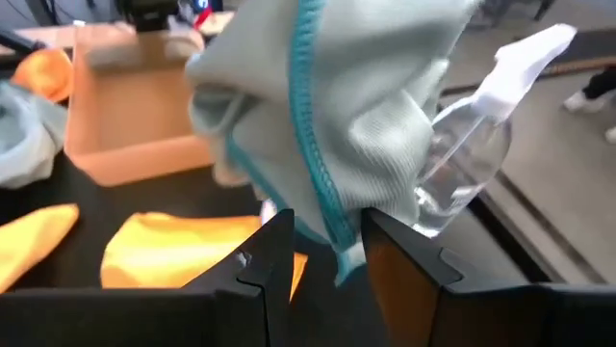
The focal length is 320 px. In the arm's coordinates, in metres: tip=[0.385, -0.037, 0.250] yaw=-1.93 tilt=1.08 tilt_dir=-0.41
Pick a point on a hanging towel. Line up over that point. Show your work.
Hanging towel: pixel (327, 106)
Where the gripper would land: (337, 226)
Gap right in the image ≈ -0.006 m
Gap up in the image ≈ 0.025 m
Image right, in the arm's axes = (cos(yaw), sin(yaw)) = (cos(-1.93), sin(-1.93)) = (-0.352, -0.936)
Image up, in the arm's axes = (-sin(yaw), cos(yaw)) = (0.936, -0.352)
Move = gap right × image right + gap up × image up = -0.006 × (-0.352, -0.936) + 0.025 × (0.936, -0.352) = (0.026, -0.003) m
Target = tip + move = (0.385, -0.037) + (0.026, -0.003) = (0.411, -0.040) m
Length of the move = √(0.026² + (-0.003)²) = 0.026 m
Lined up before the move (within 0.02 m)? 0.026 ≥ 0.02, so no
